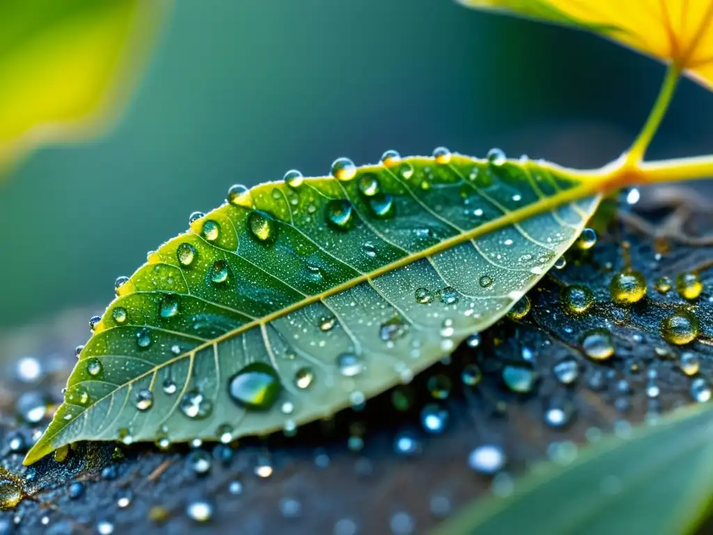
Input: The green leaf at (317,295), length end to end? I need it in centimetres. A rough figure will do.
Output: 6
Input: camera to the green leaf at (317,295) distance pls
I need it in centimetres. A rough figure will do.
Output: 9
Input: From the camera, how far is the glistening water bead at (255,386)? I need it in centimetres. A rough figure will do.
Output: 8
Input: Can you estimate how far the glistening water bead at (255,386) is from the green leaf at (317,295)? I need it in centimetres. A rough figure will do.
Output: 1
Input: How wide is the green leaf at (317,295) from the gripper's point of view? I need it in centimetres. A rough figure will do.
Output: 2
